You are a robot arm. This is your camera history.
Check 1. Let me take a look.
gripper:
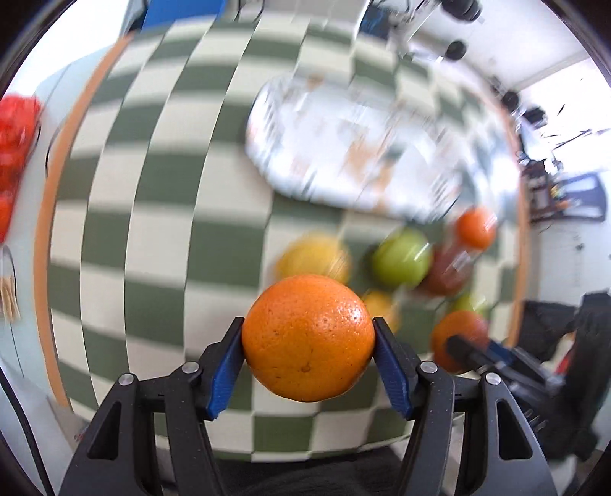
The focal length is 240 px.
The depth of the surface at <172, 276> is 9 inches.
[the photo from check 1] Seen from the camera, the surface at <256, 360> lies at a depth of 4 inches.
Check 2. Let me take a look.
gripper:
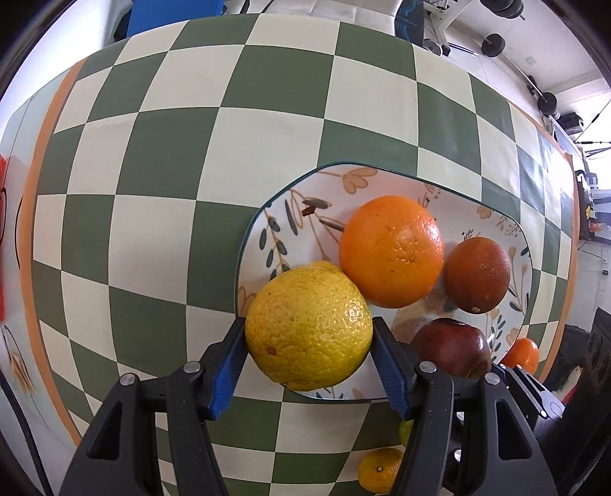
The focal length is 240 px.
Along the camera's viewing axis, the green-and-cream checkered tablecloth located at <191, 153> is 6 inches out.
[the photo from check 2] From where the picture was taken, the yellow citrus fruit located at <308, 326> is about 4 inches away.
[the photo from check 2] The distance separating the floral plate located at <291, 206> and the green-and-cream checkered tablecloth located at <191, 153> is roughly 3 inches.
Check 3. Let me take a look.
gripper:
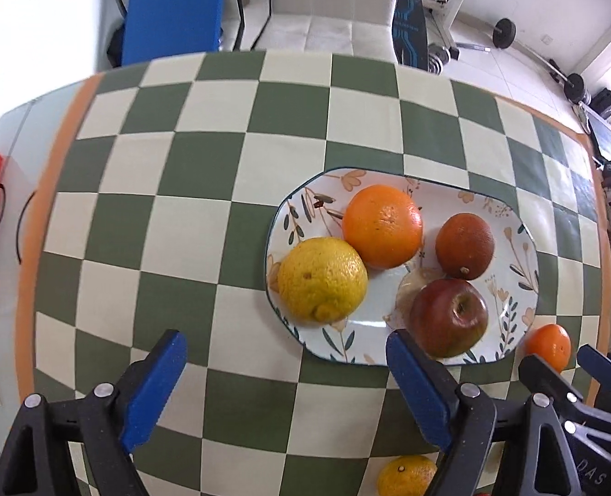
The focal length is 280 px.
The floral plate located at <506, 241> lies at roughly 9 inches from the camera.
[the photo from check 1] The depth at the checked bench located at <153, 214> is 8 inches.
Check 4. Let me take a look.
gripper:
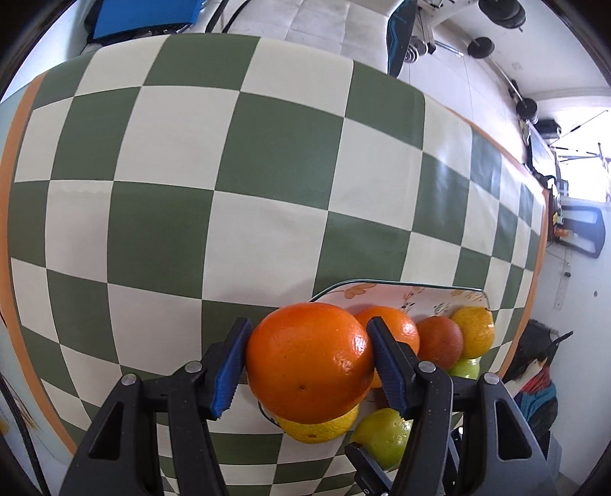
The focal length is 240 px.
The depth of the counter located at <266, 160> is 6 inches.
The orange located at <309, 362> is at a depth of 3 inches.
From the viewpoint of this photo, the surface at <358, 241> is 7 inches away.
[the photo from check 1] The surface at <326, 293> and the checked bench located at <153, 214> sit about 9 inches from each other.
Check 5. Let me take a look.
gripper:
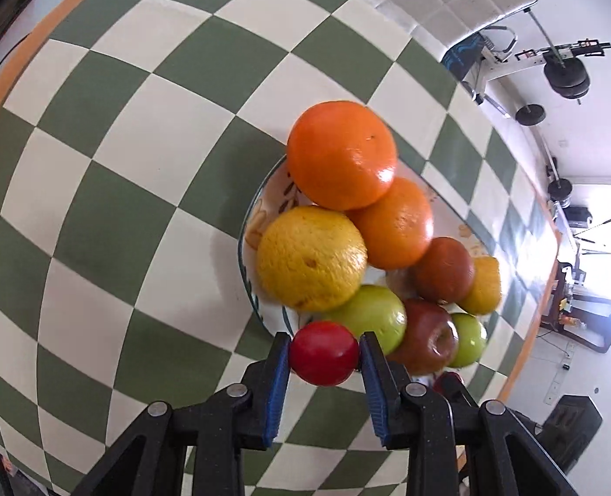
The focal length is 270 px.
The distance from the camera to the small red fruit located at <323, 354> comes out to 4 inches.
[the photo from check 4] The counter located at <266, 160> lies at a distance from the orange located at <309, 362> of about 5 inches.
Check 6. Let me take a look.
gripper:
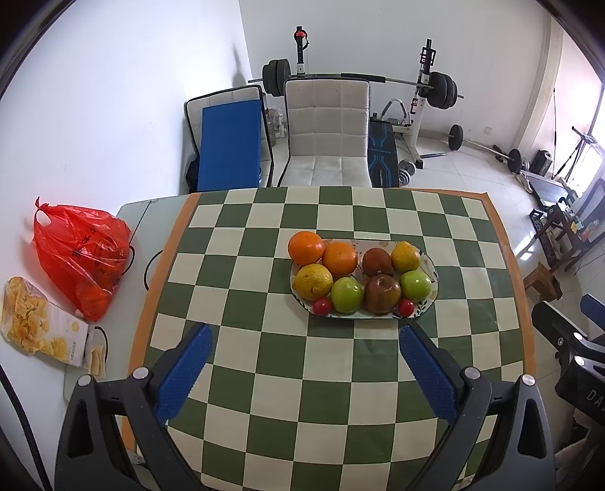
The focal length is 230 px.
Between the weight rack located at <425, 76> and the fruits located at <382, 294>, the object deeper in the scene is the weight rack.
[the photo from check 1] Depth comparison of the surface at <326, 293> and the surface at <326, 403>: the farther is the surface at <326, 403>.
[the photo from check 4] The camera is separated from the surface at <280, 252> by 6 inches.
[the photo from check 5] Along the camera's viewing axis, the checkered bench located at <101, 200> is 5 inches out.
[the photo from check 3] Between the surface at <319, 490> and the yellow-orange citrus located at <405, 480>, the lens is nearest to the yellow-orange citrus located at <405, 480>.
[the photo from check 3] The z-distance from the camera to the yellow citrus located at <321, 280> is 7 inches.
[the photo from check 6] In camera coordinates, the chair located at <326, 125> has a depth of 38 inches.
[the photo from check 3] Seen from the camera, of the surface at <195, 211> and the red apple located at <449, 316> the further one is the surface at <195, 211>.
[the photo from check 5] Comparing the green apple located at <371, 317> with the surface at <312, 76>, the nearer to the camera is the green apple located at <371, 317>.
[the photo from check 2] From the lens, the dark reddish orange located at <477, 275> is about 5 inches away.
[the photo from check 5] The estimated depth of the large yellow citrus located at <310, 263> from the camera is 5 inches.
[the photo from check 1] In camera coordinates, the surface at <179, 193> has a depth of 9 inches.
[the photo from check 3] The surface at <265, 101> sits 10 inches from the camera.
